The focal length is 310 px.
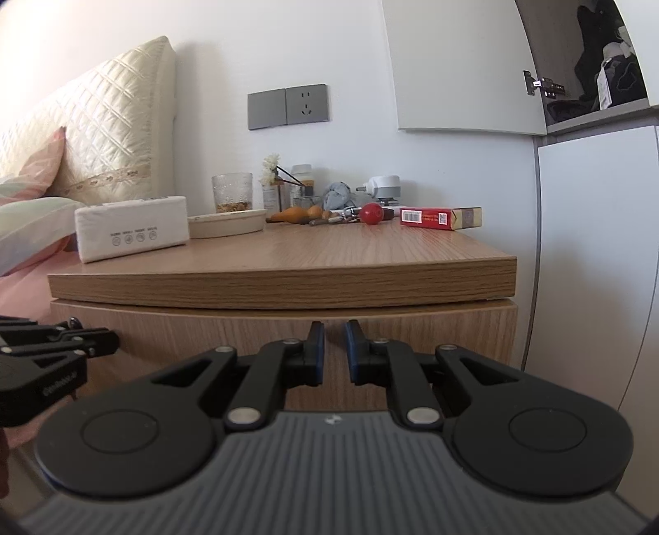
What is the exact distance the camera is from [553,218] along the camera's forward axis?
20.58 inches

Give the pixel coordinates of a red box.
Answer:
(439,217)

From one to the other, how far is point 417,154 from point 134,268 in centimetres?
54.7

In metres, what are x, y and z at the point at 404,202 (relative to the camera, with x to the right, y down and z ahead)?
(0.142, -0.108, 0.609)

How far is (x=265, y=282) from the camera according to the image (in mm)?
171

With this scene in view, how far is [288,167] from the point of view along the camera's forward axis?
2.010 ft

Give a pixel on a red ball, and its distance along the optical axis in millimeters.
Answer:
[372,213], 394 millimeters

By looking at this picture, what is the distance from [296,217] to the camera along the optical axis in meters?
0.494

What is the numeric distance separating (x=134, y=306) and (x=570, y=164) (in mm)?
683

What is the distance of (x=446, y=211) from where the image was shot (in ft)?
0.950

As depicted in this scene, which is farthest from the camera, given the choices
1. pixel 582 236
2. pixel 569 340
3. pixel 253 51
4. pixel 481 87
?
pixel 253 51

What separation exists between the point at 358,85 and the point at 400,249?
0.502 m

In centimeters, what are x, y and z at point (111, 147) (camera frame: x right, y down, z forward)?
(-46.7, -22.5, 48.5)

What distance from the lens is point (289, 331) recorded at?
0.525 ft

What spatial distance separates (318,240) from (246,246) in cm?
6.5

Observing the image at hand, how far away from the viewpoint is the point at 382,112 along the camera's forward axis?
0.576m

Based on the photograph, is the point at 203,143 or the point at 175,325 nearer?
the point at 175,325

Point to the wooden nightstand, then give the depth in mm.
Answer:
(284,280), 170 mm

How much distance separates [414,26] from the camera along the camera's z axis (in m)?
0.506

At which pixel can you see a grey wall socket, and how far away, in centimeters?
[288,106], 58.5 centimeters

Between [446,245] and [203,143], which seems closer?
[446,245]

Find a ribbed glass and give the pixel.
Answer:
(232, 192)

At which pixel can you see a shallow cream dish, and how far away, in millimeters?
(227, 222), 385 millimeters
